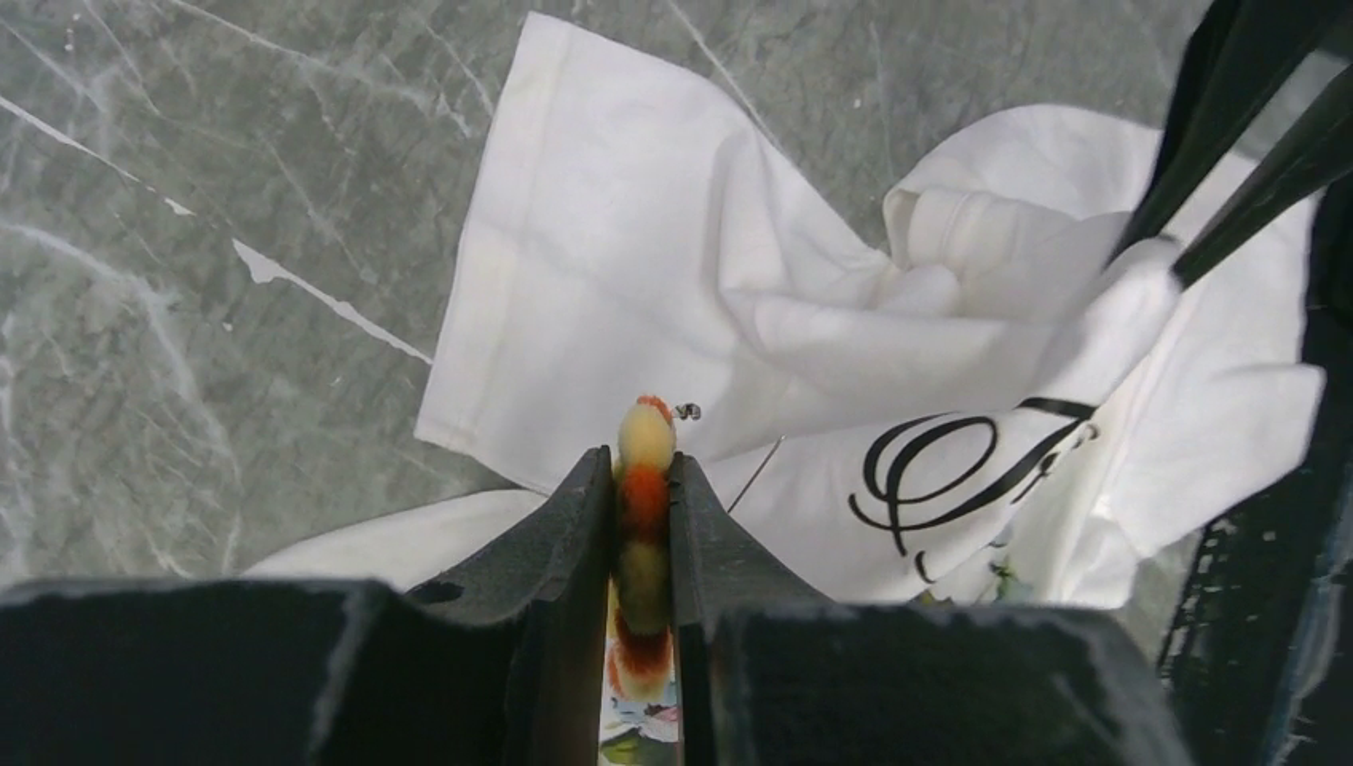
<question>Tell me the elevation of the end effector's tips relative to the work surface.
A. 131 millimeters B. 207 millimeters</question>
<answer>A. 131 millimeters</answer>
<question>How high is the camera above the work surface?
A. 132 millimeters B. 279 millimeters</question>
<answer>B. 279 millimeters</answer>
